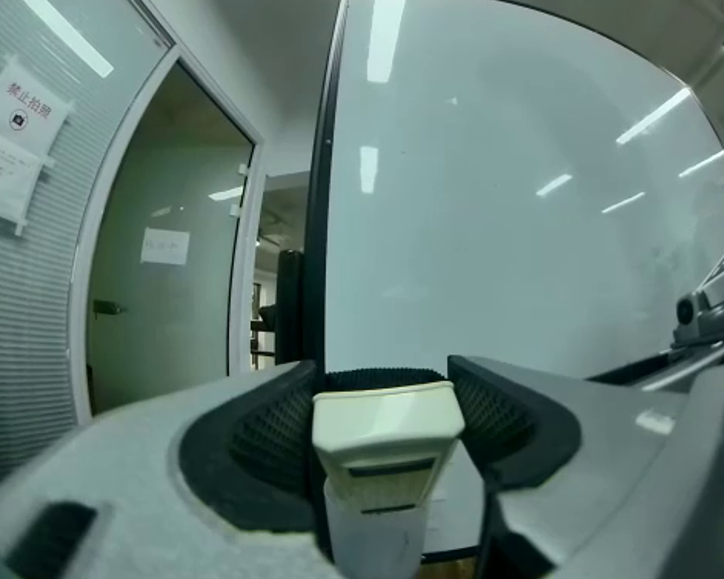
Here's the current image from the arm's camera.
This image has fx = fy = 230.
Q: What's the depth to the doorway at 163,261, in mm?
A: 1022 mm
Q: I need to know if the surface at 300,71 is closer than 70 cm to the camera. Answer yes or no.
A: no
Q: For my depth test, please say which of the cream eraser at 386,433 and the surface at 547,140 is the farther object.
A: the surface at 547,140
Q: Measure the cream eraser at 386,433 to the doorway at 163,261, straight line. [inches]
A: 56.5 in
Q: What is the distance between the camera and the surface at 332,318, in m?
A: 0.192 m
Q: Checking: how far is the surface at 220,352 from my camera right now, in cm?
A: 142.6 cm
